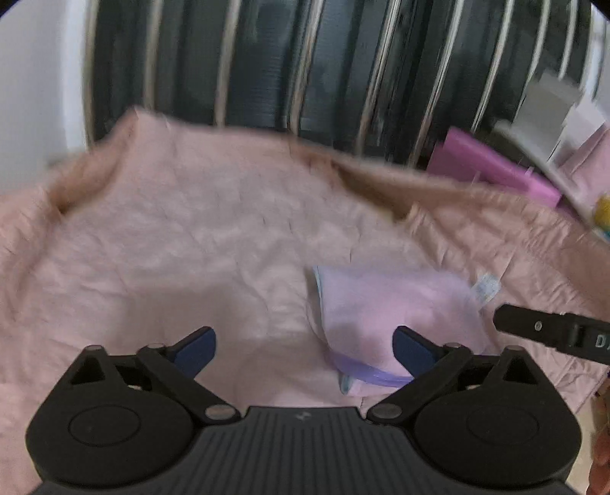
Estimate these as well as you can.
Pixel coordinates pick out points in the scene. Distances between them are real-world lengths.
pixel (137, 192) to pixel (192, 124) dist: 221 millimeters.
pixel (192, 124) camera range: 474 millimeters.
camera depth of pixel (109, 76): 369 millimeters.
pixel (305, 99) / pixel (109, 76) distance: 401 millimeters.
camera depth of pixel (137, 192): 331 millimeters.
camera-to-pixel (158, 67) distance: 363 millimeters.
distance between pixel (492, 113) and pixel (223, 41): 580 millimeters.
